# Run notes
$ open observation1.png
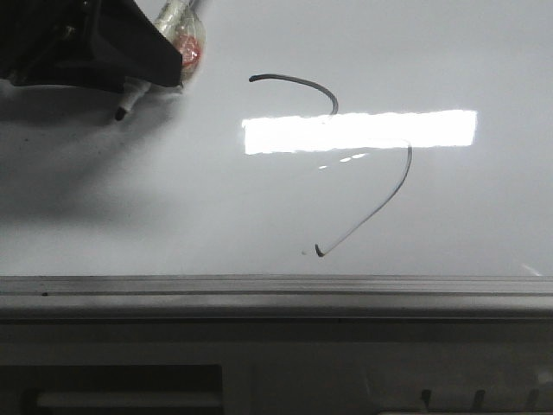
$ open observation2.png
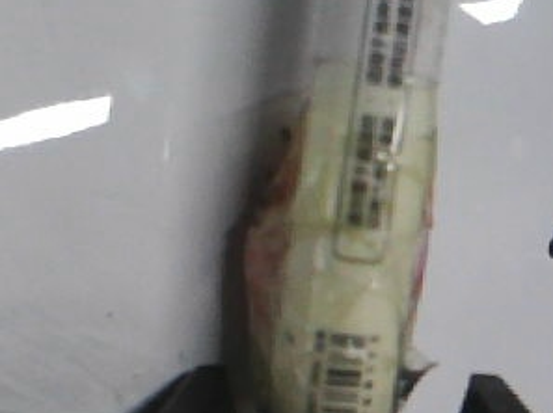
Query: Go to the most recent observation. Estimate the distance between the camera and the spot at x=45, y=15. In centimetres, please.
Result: 9.4
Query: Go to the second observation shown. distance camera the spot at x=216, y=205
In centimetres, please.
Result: 11.0
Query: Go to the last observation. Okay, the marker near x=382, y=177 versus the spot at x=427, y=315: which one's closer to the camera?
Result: marker near x=382, y=177
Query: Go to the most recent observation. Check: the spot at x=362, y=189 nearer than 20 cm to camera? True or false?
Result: True
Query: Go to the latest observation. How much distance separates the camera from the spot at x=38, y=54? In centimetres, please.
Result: 9.4
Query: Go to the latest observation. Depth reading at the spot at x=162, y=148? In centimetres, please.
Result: 10.4
